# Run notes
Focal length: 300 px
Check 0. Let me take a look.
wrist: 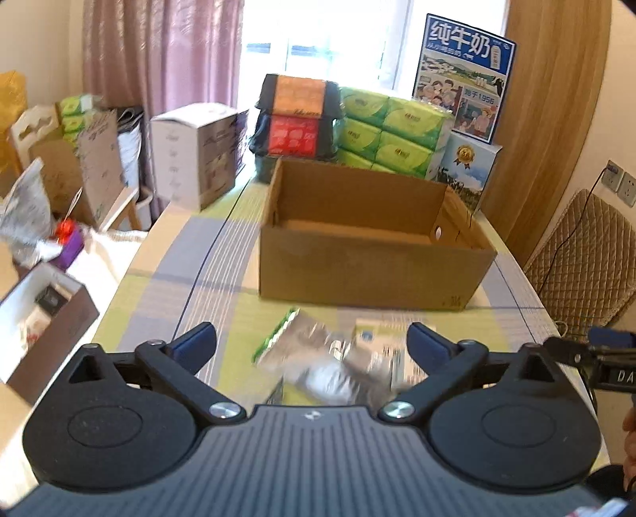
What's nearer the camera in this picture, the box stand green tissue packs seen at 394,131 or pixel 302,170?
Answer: pixel 302,170
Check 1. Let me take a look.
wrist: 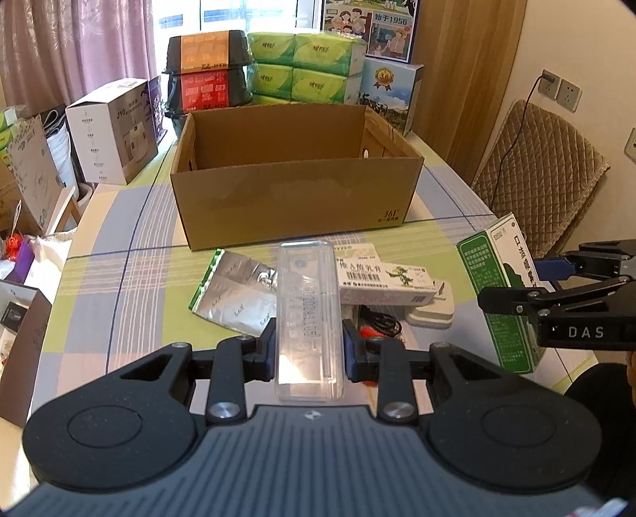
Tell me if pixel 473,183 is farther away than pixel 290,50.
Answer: yes
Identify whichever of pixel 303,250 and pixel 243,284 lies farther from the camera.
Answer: pixel 243,284
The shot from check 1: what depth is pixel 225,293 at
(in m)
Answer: 0.313
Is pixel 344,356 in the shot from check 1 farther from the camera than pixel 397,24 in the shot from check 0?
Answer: no
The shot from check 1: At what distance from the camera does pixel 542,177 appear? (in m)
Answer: 0.715
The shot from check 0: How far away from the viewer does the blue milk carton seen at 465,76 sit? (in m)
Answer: 0.534
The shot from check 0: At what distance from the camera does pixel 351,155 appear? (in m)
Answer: 0.701
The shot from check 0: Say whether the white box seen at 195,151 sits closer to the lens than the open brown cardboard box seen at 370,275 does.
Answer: no
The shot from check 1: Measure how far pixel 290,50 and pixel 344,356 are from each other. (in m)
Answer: 0.642
